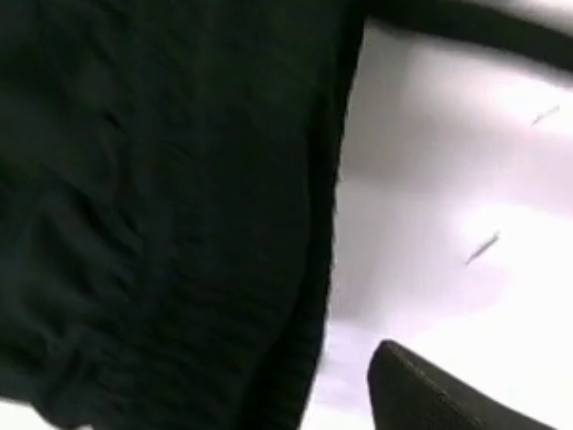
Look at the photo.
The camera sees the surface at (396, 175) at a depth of 7.9 inches.
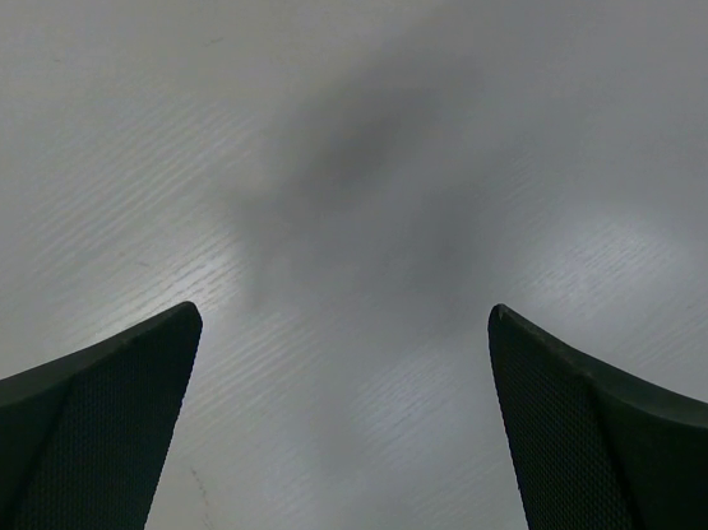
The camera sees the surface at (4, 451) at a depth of 2.8 inches.
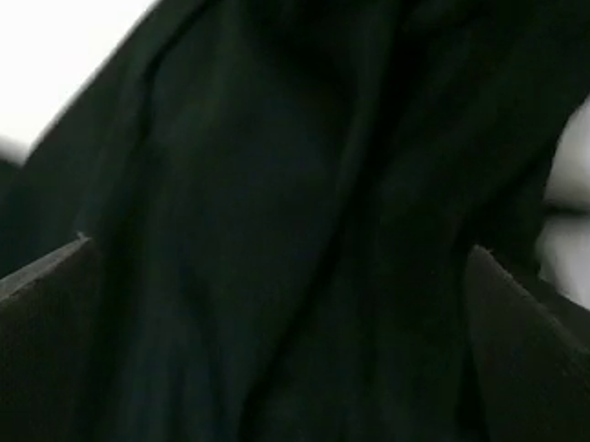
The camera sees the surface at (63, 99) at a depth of 11.3 inches.
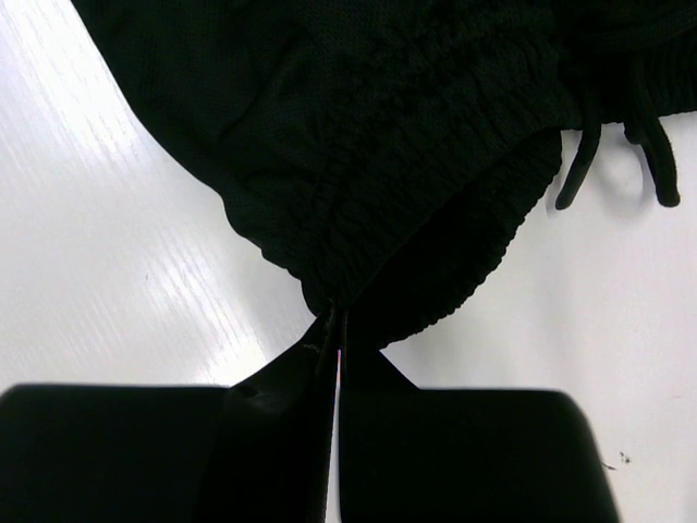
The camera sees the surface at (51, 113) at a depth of 6.5 inches.
